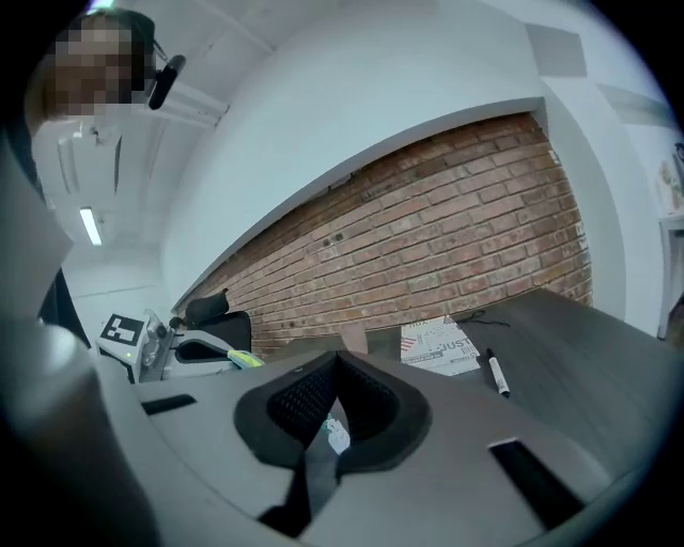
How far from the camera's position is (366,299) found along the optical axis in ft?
2.258

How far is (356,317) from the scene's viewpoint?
71.7cm

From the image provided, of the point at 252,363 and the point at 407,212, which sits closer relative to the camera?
the point at 252,363

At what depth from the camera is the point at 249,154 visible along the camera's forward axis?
768mm

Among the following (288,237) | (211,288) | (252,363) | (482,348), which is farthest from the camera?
(211,288)

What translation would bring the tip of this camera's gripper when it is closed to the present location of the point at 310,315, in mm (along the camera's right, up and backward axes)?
(-156, -191, -729)

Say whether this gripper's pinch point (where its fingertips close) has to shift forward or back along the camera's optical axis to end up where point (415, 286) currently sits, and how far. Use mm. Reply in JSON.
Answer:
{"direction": "forward", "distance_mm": 486}

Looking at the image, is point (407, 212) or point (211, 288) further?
point (211, 288)

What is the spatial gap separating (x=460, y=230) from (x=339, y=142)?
0.560 meters

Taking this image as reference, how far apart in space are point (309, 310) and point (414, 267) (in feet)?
1.839

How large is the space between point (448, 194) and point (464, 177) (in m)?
0.096

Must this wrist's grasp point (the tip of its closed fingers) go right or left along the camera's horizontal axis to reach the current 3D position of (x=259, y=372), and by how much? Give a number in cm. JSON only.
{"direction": "left", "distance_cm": 3.8}

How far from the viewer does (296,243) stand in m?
0.830

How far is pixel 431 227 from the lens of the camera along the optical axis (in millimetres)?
545

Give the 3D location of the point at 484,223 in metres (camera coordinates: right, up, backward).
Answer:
(0.517, 0.167, -0.455)

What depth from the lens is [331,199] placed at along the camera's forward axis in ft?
2.338

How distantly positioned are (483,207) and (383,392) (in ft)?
2.258

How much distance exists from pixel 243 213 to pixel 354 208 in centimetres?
64.5

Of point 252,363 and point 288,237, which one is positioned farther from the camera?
point 288,237

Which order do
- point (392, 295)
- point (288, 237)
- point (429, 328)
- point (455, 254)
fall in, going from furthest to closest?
point (288, 237) > point (392, 295) > point (455, 254) > point (429, 328)

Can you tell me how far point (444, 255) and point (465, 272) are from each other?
10.2 centimetres

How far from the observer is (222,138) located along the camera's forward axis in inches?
36.81

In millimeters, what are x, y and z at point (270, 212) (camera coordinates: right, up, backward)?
(-341, 283, -725)

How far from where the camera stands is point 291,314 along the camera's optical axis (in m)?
0.901

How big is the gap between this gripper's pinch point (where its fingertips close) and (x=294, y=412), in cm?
5.0

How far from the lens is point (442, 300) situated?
54.9 centimetres

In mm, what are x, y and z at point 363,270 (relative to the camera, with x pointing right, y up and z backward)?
(98, -3, -681)
